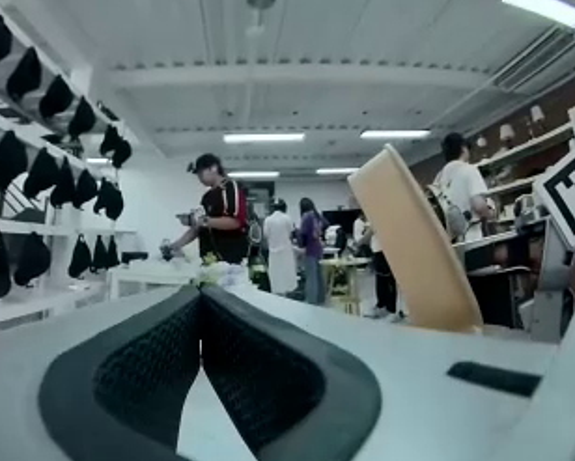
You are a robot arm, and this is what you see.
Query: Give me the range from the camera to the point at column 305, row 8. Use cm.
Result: 197.6 centimetres
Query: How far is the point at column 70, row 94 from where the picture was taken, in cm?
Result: 99.0 centimetres
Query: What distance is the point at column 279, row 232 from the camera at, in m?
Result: 3.804 metres
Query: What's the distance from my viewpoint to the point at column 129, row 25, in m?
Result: 1.753 metres
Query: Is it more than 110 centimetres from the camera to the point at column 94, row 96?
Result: yes
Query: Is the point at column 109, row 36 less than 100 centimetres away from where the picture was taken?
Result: no
